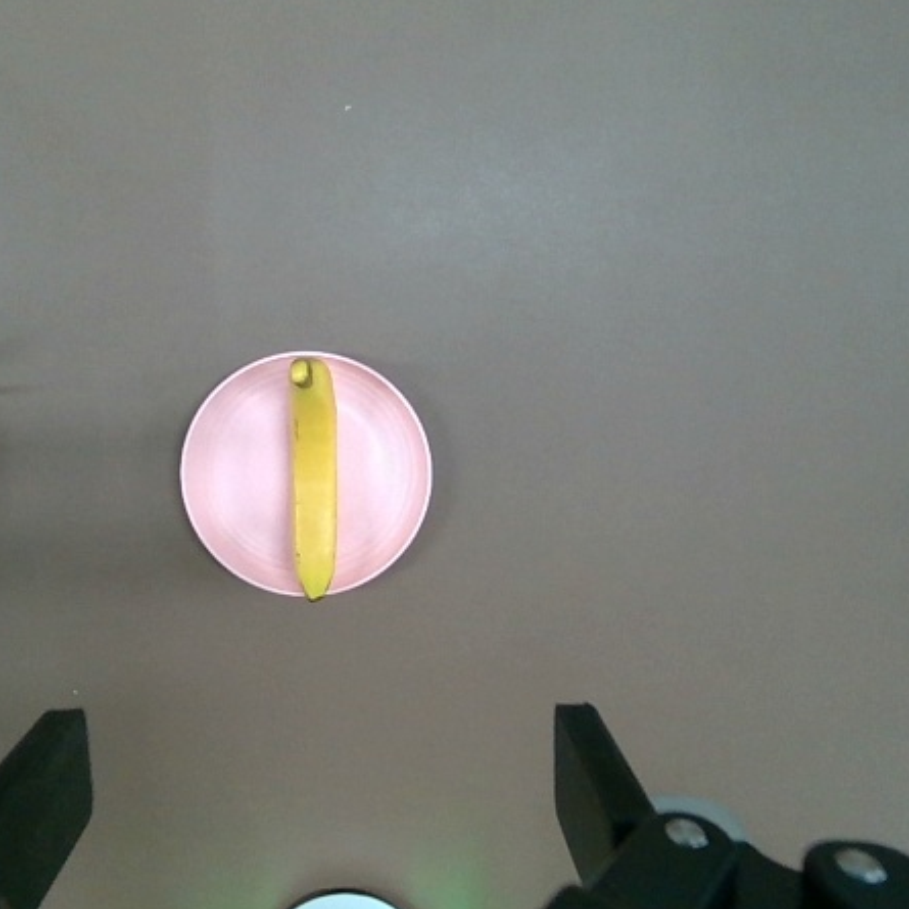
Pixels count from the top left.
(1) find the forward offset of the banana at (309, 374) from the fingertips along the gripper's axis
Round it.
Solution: About 44 cm
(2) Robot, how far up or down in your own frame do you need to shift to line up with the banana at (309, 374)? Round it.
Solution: 5 cm up
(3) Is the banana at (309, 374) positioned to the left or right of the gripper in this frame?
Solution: Left
